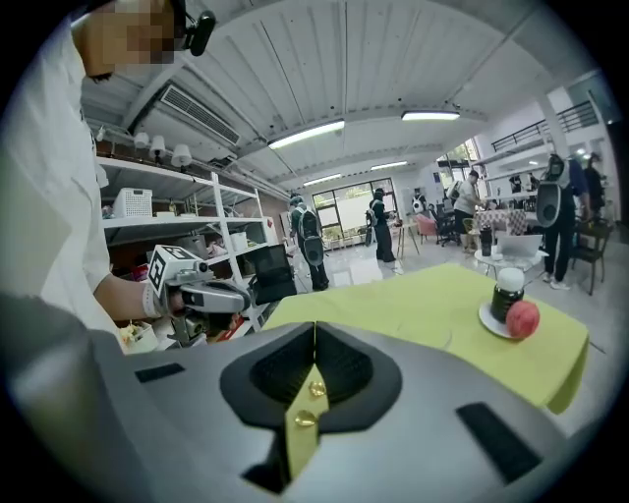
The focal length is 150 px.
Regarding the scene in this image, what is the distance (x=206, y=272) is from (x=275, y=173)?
3885 mm

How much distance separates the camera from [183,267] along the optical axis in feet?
0.636

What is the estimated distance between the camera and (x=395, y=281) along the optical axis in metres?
0.535

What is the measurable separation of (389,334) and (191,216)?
1.521 m

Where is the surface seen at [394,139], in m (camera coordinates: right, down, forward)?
(1.774, -2.468, 2.645)

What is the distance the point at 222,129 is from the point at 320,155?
2.307 meters

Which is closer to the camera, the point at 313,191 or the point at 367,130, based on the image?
the point at 367,130

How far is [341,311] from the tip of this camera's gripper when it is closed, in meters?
0.374

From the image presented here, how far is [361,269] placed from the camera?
9.583ft

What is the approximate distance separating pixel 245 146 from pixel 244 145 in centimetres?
2.4

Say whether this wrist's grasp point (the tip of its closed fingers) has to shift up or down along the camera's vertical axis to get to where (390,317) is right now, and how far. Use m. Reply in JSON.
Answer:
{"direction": "down", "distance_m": 0.130}

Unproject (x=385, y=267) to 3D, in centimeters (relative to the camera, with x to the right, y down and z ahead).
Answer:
(134.5, 36.1, 267.2)

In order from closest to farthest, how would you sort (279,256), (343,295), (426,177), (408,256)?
(343,295), (279,256), (408,256), (426,177)

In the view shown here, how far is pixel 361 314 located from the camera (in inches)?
15.77

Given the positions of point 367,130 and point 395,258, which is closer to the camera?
point 367,130

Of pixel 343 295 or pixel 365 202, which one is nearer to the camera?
pixel 343 295

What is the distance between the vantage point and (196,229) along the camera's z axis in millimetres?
1435

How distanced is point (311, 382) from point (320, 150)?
3.561 meters

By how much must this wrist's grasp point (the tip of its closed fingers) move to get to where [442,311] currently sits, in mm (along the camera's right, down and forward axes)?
(330, 107, 185)

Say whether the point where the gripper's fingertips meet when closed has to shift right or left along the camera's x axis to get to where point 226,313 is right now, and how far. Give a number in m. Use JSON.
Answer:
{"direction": "left", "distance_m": 0.137}

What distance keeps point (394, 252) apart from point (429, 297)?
3274 mm

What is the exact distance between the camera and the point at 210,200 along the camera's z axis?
178.8 cm

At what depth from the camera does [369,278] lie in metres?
2.416

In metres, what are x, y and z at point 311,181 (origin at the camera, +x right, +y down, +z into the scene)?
(-0.125, -1.929, 4.005)

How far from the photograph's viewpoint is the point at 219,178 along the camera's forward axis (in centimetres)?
219.8

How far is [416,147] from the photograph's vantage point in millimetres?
3058

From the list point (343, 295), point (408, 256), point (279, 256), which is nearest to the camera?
point (343, 295)
